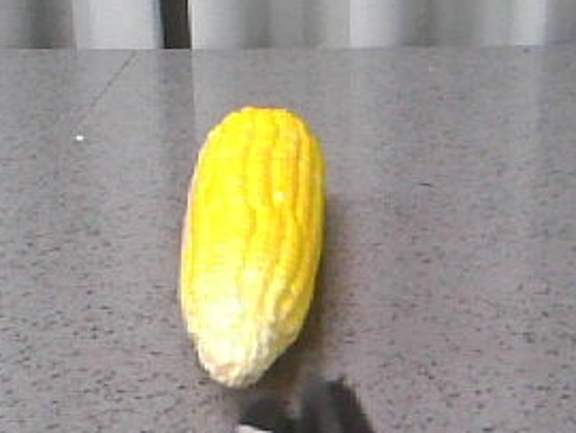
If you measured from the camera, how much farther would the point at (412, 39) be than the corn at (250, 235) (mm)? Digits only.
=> 406
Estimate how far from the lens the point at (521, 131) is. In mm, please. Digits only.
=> 553
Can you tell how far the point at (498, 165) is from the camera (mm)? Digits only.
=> 505
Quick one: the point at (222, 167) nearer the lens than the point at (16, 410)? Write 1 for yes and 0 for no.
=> 0
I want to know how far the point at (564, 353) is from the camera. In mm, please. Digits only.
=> 341
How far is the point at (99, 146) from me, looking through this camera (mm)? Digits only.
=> 545
